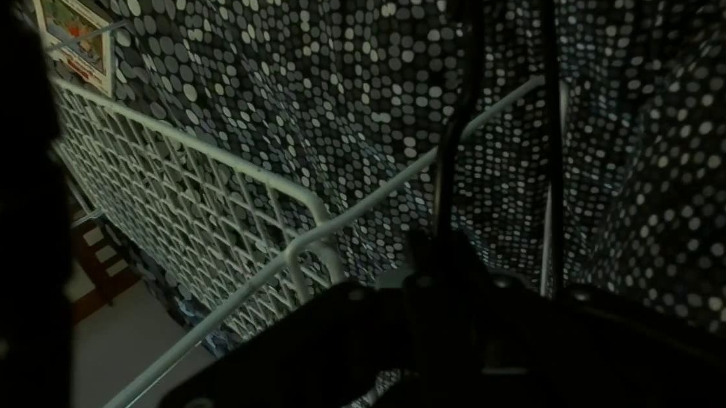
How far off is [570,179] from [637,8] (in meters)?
0.121

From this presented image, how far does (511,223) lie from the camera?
1.260 feet

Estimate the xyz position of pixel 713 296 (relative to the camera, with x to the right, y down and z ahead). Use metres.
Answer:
(0.114, 0.030, 0.160)

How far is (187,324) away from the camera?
174.3 centimetres

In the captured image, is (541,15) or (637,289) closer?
(637,289)

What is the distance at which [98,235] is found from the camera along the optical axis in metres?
1.862

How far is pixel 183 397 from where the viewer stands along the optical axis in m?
0.085

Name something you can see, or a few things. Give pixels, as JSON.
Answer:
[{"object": "dark hanger", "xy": [445, 183]}]

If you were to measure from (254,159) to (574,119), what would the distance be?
388 millimetres

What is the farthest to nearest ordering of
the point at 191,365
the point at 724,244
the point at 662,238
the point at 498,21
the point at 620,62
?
the point at 191,365, the point at 498,21, the point at 620,62, the point at 662,238, the point at 724,244

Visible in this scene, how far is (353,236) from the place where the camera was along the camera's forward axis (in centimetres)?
50.7

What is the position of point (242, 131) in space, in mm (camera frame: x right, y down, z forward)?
(-143, -85, 559)

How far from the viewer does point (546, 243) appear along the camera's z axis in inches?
15.04

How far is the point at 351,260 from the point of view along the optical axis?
1.766 ft

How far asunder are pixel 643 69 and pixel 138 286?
215.1 centimetres

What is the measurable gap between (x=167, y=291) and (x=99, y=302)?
635mm

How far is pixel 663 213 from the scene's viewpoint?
19.0 cm

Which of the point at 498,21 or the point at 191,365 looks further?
the point at 191,365
